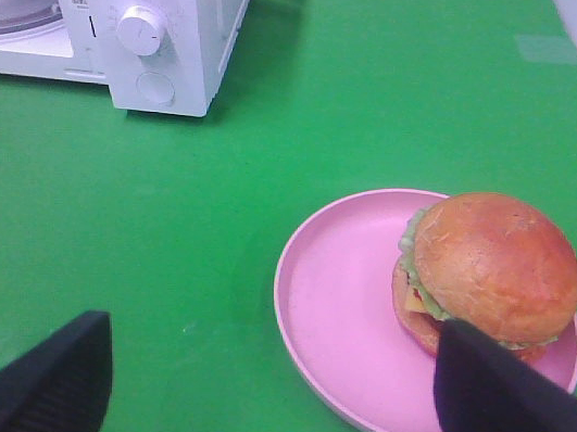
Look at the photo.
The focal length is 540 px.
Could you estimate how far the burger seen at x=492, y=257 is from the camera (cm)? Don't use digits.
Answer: Thirty-one centimetres.
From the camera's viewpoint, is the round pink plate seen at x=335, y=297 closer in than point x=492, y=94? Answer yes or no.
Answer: Yes.
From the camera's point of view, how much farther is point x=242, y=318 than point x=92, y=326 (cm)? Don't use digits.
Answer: Twenty-nine centimetres.
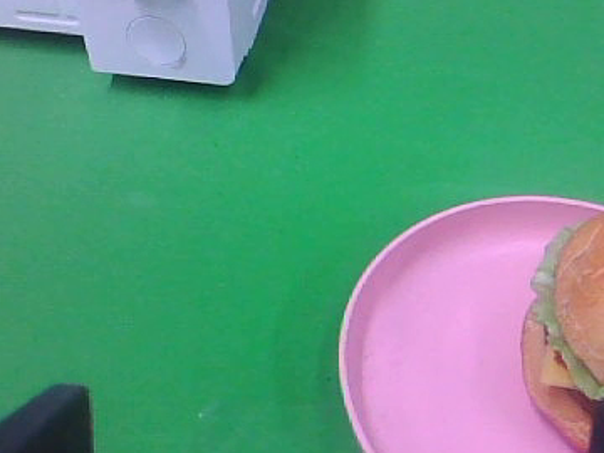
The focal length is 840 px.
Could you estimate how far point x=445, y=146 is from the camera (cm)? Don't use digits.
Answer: Fifty centimetres.
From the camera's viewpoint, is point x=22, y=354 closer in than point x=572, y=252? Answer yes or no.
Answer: No.
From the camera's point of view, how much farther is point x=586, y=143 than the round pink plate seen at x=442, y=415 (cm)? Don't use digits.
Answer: Twelve centimetres.
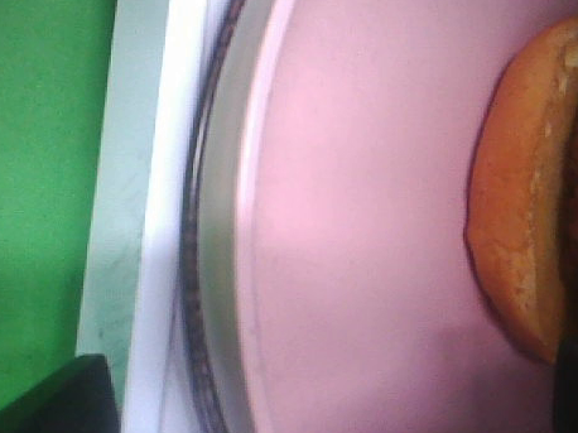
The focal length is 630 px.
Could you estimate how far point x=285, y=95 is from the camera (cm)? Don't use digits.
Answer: Thirteen centimetres.
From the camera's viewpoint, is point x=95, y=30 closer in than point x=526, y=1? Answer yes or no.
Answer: Yes.
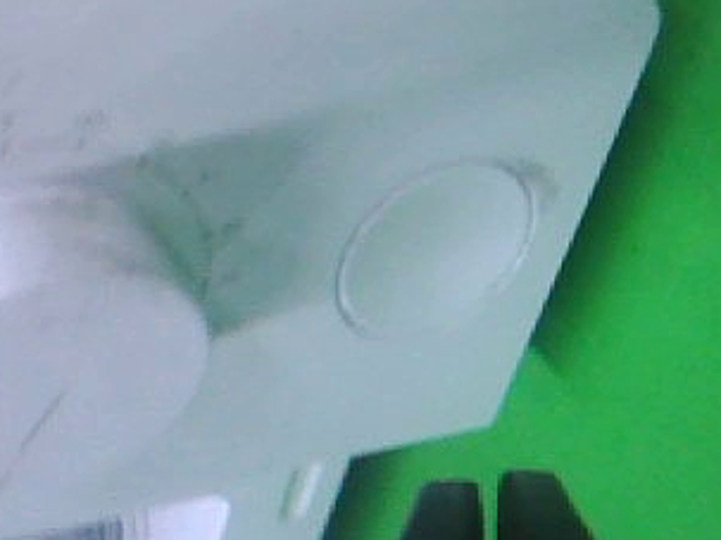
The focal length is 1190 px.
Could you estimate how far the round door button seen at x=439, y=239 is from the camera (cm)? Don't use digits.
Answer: Eighteen centimetres.
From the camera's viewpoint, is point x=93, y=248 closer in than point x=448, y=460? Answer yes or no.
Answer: Yes.
